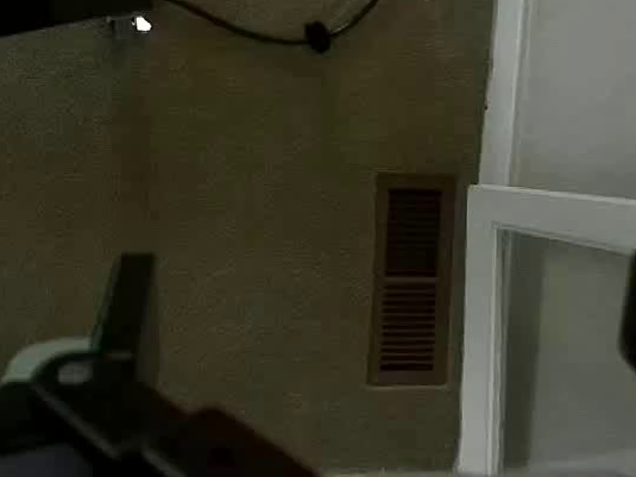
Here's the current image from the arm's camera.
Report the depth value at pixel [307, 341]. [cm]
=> 129.4 centimeters
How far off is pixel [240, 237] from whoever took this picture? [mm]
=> 1250 millimeters
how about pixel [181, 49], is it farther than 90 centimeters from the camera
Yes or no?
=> yes
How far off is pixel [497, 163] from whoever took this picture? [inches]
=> 50.7 inches
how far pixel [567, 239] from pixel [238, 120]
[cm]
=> 47.1 centimeters
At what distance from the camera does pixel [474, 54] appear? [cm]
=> 129.7 centimeters
